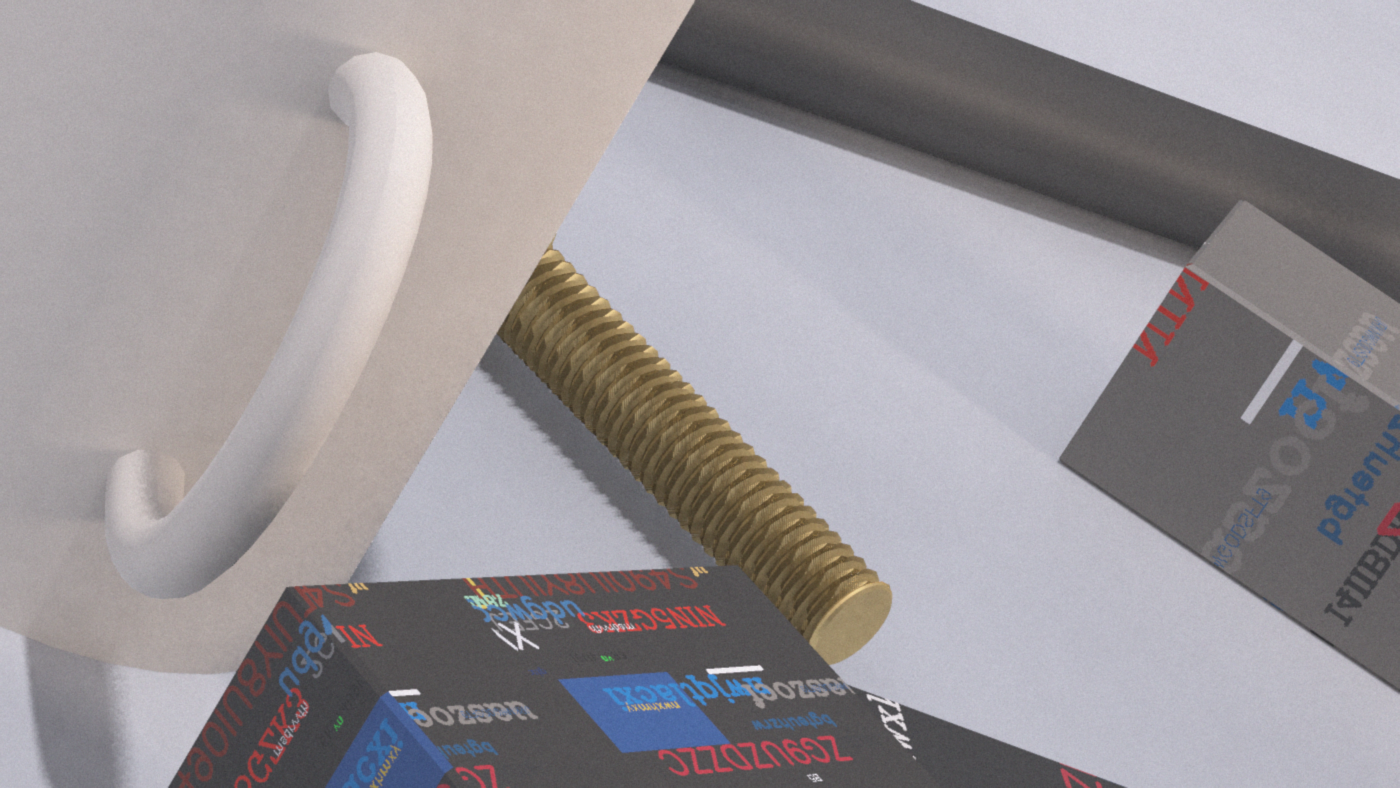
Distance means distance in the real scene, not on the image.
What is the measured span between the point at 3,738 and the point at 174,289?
59mm

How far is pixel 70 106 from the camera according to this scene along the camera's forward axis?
673mm

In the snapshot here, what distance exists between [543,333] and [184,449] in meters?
0.134

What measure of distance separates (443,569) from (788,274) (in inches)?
6.16

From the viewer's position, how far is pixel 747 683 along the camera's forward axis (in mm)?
645

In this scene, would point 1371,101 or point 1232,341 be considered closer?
point 1232,341

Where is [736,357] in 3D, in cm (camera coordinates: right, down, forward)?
(0.6, -0.6, 87.7)

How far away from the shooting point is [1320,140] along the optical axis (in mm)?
1095

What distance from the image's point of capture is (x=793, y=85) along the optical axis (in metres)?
0.956

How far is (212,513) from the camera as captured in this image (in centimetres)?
65.5

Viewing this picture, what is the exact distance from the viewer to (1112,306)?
972 millimetres

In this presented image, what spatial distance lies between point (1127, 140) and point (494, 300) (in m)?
0.299

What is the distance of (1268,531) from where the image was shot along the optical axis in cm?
89.8

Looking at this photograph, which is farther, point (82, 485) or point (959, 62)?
point (959, 62)

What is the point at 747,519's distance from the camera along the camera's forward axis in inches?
31.31

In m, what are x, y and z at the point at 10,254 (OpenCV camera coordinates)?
(-0.085, -0.017, 0.681)
